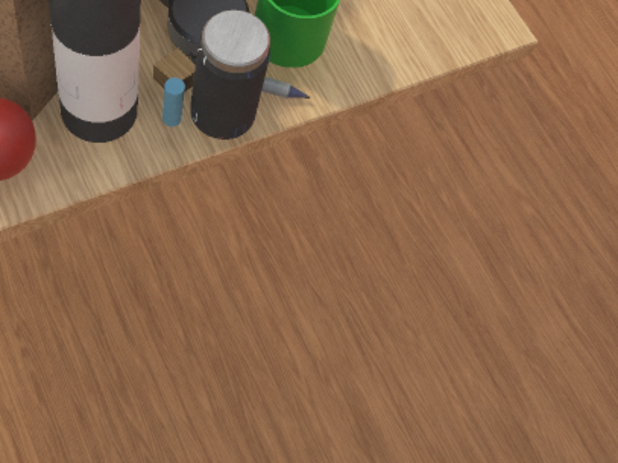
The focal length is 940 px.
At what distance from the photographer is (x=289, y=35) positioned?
935 millimetres

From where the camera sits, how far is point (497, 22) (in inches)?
41.72

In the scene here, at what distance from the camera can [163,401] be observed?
1.679 meters

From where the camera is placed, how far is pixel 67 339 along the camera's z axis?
1.692 m

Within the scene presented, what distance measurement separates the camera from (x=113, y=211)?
1.806 metres

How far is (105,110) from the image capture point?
2.816 feet

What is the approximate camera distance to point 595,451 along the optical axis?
178.4 centimetres

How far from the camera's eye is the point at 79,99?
2.764ft

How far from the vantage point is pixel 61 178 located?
0.890 m
